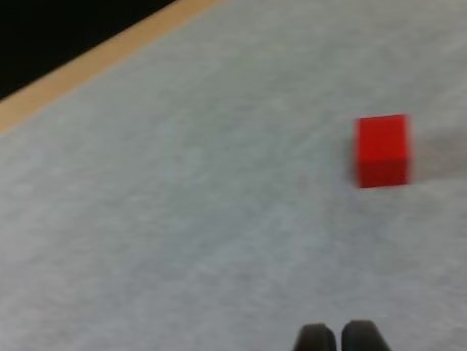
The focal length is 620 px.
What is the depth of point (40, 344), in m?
0.439
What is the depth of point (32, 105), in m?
0.572
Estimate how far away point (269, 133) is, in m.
0.508
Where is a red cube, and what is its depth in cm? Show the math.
Pixel: (381, 138)
Opposite edges: (380, 115), (384, 186)
Span in the image = √((384 − 380)² + (186 − 115)²) = 71 px
Actual span ≈ 5.2 cm
Distance from the camera = focal length × actual span ÷ span in the image = 620 × 5.2 ÷ 71 = 45.4 cm
